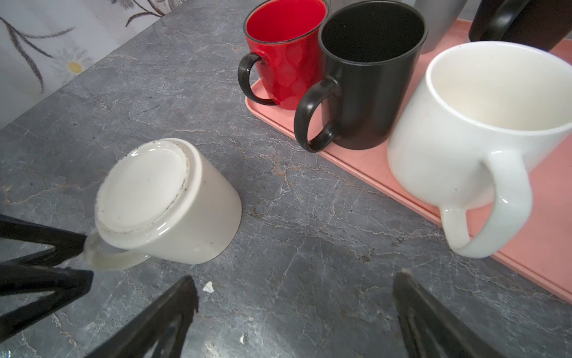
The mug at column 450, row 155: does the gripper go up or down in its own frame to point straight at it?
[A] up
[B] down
A

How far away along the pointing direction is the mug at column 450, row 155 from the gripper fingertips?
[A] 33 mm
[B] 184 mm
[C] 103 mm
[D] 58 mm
D

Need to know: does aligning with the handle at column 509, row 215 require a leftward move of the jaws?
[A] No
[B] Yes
A

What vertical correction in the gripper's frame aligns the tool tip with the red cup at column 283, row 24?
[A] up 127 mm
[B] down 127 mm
A

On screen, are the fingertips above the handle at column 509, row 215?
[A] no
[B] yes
A

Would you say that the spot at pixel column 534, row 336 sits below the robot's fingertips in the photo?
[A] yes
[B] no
A

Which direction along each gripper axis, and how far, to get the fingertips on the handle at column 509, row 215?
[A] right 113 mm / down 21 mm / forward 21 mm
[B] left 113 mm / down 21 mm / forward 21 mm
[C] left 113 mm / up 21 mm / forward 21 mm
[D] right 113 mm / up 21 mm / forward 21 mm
D

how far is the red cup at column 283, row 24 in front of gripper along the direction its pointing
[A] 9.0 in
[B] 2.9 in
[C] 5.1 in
A

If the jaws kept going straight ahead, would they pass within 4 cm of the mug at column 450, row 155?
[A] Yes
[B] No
B

